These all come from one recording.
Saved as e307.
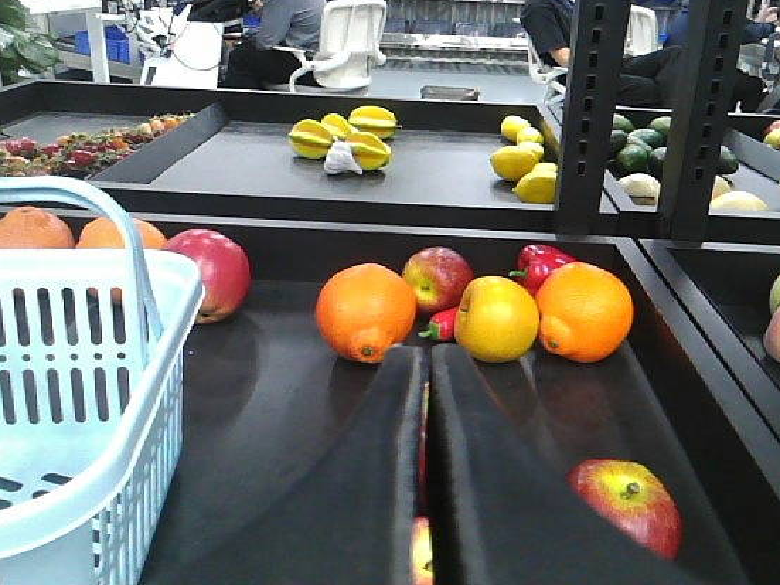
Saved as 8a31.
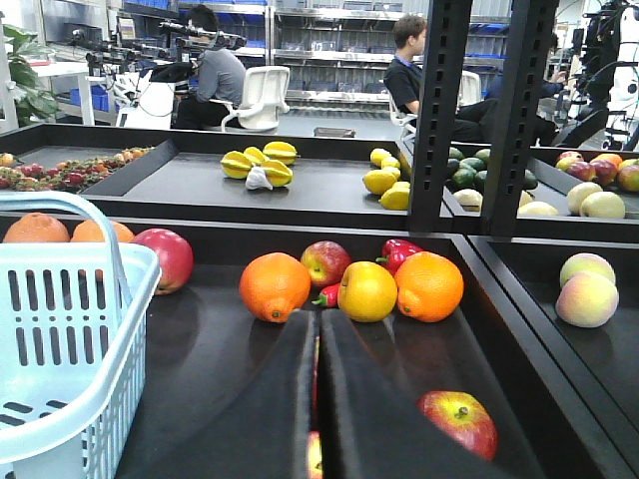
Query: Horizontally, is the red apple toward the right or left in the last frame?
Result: right
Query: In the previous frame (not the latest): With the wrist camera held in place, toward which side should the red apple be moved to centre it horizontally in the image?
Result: left
